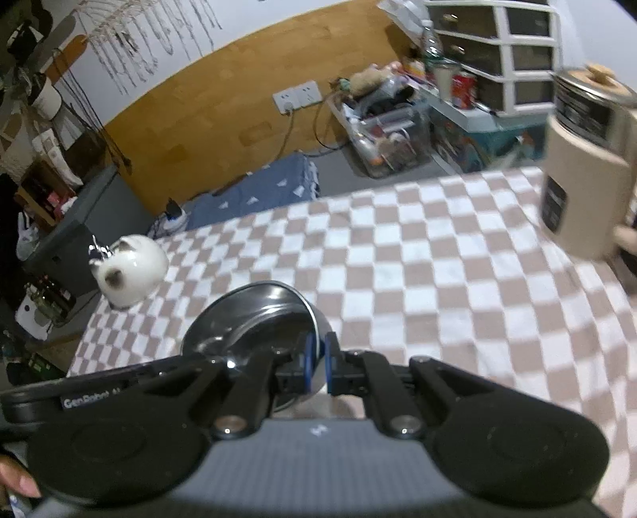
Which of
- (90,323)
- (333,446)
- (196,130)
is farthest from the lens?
(196,130)

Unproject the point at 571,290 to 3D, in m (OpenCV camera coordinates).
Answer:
(0.294, 0.021, 0.253)

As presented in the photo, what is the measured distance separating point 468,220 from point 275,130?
925mm

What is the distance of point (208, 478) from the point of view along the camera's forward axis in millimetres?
40

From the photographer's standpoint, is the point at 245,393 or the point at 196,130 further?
the point at 196,130

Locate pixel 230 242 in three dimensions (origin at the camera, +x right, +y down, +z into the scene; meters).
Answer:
(-0.168, -0.056, 0.537)

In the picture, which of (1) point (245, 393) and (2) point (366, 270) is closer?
(1) point (245, 393)

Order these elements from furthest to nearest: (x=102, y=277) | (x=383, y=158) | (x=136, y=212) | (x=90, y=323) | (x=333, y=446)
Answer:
(x=136, y=212) → (x=383, y=158) → (x=90, y=323) → (x=102, y=277) → (x=333, y=446)

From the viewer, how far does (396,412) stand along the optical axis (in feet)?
0.200

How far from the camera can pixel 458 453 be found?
45 millimetres

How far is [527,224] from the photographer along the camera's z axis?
0.328 metres

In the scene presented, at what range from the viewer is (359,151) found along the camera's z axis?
0.834 m

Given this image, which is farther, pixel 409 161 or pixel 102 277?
pixel 409 161

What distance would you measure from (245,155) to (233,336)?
3.624 ft

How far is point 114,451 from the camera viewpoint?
4.0cm

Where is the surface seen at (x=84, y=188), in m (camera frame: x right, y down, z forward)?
(-1.057, -0.379, 0.978)

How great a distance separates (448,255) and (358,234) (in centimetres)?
13.7

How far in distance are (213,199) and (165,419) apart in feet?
3.750

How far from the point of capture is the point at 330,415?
0.917ft

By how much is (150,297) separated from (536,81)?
0.989 meters

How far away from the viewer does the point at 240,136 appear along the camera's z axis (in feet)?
3.504

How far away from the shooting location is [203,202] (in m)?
1.093

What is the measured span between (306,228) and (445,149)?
562 millimetres
